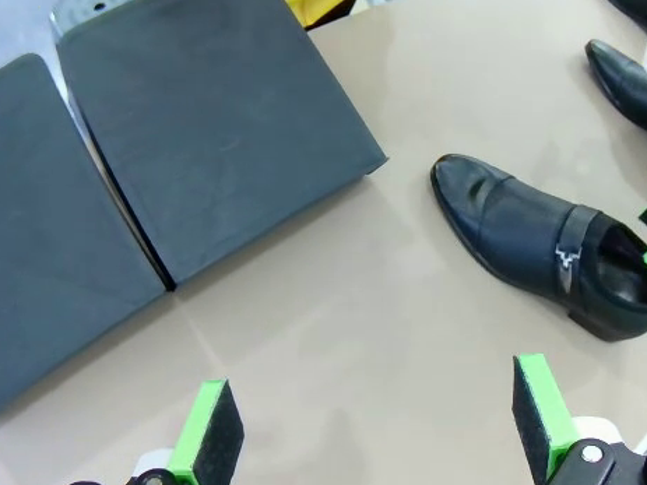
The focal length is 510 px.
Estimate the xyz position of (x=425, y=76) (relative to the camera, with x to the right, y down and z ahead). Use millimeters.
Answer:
(118, -197, 569)

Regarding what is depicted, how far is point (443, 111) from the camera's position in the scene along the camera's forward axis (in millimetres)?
552

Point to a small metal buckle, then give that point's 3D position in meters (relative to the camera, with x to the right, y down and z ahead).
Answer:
(568, 259), at (0.217, 0.015, 0.415)

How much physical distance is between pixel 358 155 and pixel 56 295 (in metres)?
0.279

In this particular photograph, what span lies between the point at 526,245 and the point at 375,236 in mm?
143

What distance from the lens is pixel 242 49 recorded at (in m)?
0.428

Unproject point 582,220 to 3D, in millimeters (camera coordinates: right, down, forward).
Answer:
(232, -20, 417)

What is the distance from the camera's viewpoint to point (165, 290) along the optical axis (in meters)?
0.381

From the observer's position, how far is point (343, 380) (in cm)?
43.0

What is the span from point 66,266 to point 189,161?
0.427 ft

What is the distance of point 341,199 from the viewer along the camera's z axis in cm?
49.5

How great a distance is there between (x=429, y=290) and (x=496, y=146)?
0.195 m

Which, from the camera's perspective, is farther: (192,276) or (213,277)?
(213,277)

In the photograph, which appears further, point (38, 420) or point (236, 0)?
point (236, 0)

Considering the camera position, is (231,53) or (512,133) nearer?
(231,53)

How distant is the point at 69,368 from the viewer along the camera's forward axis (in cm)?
40.3

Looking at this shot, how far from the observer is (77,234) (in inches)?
14.53

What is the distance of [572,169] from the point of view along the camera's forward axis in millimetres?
545
